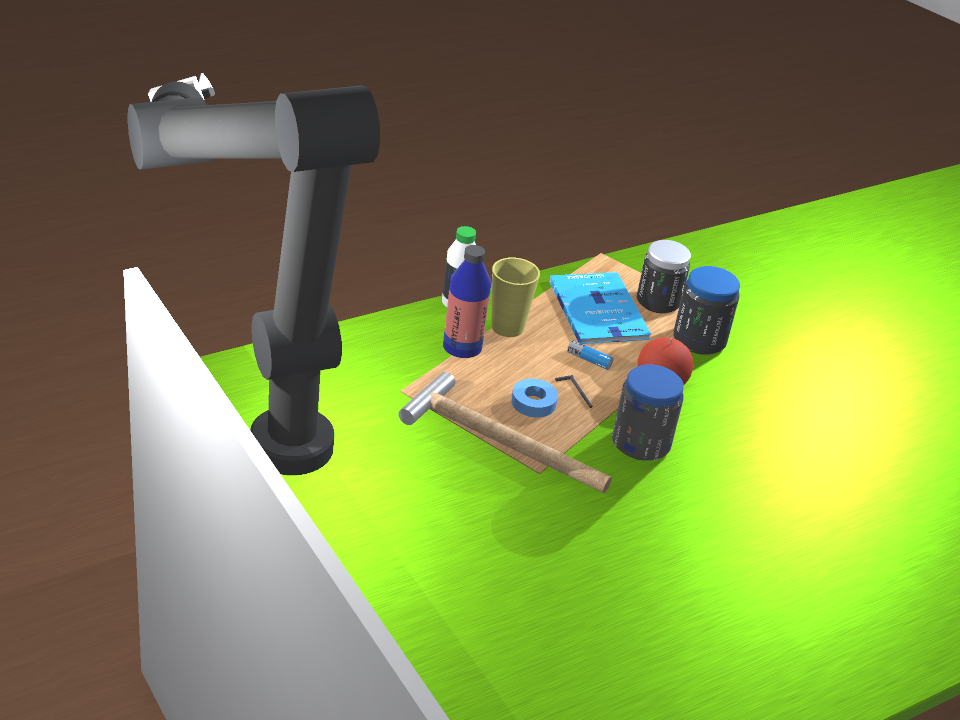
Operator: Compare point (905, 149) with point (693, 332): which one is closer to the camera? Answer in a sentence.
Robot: Point (693, 332) is the nearer one.
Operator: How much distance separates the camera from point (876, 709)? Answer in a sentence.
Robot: Its depth is about 1.76 metres.
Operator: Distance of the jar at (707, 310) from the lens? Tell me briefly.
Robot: 2.24 metres or so.
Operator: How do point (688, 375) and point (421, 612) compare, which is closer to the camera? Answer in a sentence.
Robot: It looks like point (421, 612) is nearer.
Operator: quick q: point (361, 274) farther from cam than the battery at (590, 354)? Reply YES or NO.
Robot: YES
